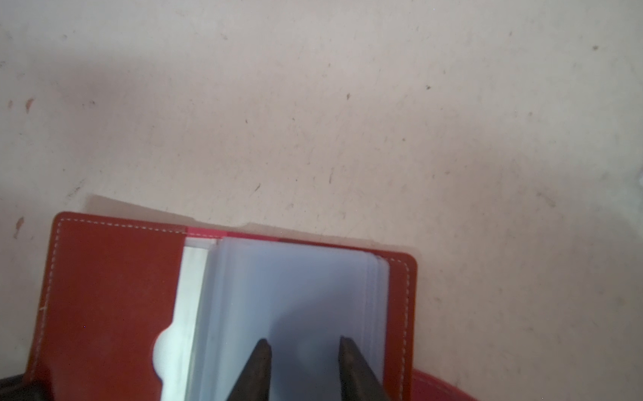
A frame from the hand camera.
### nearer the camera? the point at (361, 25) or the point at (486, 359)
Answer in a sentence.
Checking the point at (361, 25) against the point at (486, 359), the one with less depth is the point at (486, 359).

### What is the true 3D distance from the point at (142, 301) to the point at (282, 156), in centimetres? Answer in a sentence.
Measured point to point, the point at (142, 301) and the point at (282, 156) are 8.5 cm apart.

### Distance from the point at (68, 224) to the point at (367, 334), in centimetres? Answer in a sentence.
The distance of the point at (367, 334) from the point at (68, 224) is about 13.3 cm.

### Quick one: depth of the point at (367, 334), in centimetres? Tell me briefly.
The point at (367, 334) sits 9.7 cm from the camera.

